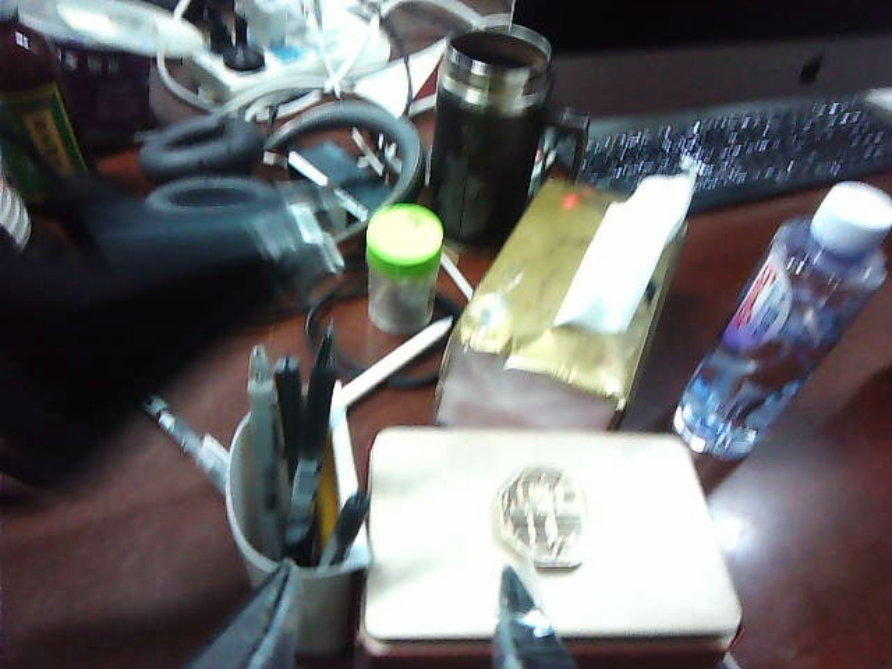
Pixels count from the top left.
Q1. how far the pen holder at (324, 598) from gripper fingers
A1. 181 mm

